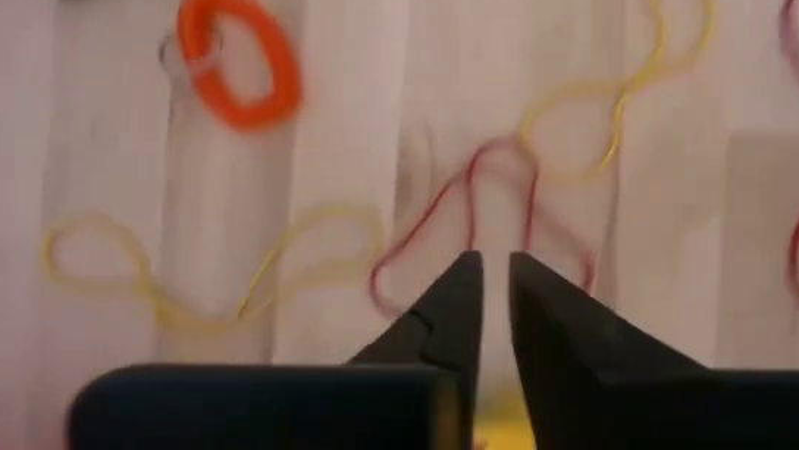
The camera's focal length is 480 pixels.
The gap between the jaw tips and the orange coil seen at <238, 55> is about 148 millimetres.
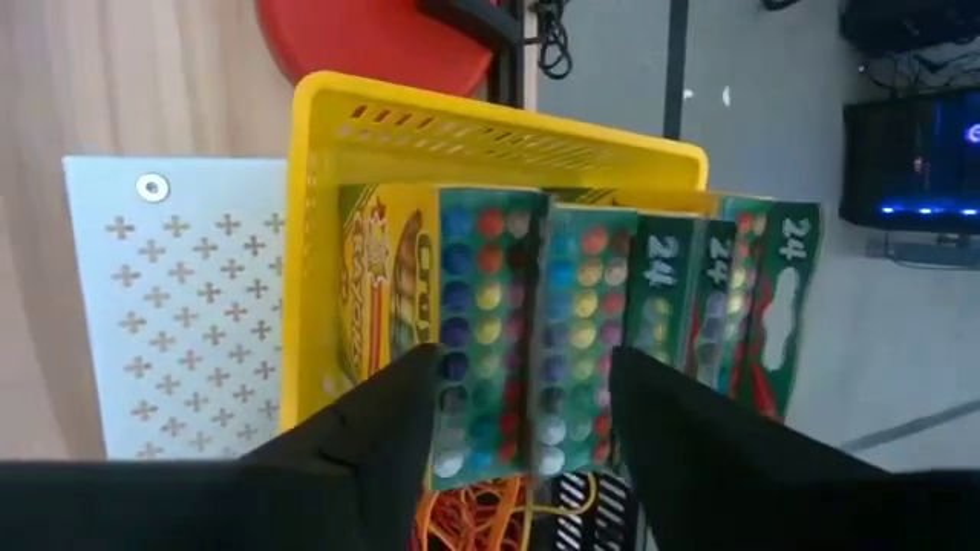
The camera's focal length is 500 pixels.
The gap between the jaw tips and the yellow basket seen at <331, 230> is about 80 millimetres.
